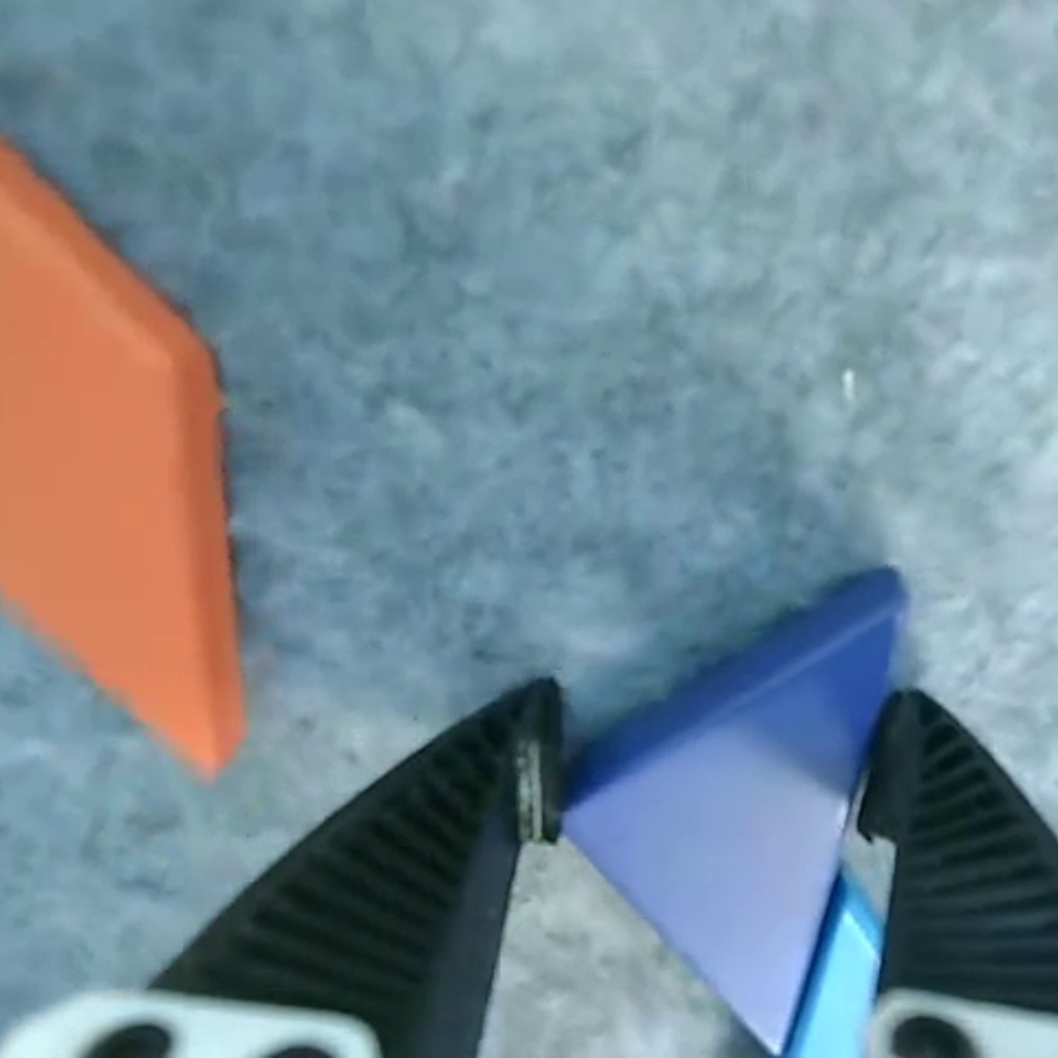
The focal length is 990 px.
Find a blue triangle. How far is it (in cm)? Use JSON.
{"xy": [706, 805], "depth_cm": 11.2}
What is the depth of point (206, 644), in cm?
10.7
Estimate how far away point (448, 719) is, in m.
0.120
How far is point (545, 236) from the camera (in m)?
0.098
